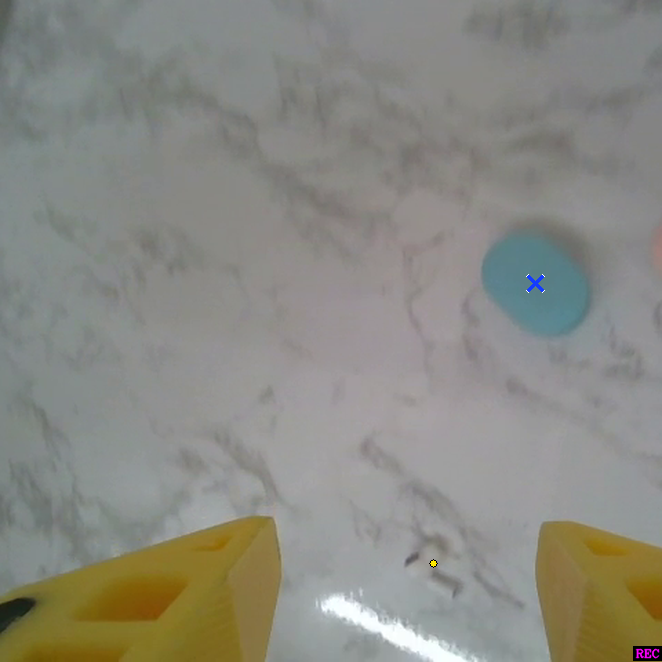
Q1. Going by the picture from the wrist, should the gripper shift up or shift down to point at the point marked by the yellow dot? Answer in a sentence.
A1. That's a move down.

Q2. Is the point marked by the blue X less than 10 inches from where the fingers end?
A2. yes

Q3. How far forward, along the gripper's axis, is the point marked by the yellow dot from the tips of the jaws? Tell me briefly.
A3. 5.7 inches.

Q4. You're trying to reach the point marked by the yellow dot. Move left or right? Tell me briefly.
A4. The point marked by the yellow dot? right.

